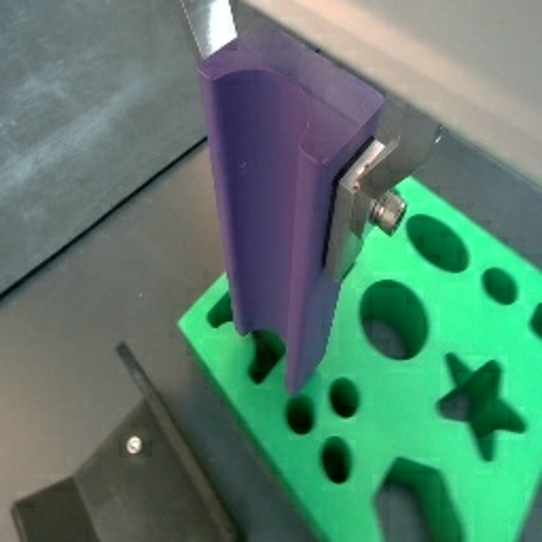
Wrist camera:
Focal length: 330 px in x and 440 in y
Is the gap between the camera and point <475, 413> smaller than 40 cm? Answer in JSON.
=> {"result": true}
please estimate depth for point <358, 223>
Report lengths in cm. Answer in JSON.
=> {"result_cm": 11.8}
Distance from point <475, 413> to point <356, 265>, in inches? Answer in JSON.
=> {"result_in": 4.7}
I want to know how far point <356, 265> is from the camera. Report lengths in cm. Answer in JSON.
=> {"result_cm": 26.7}
